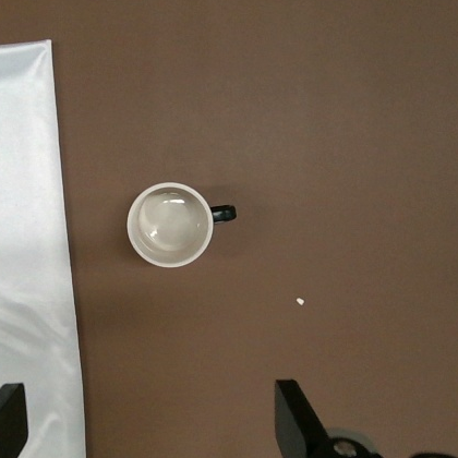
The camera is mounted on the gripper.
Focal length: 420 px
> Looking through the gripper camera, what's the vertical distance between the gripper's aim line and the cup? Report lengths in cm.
3.2 cm up
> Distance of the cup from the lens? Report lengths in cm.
54.8 cm
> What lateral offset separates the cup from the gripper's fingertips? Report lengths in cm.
0.6 cm to the right
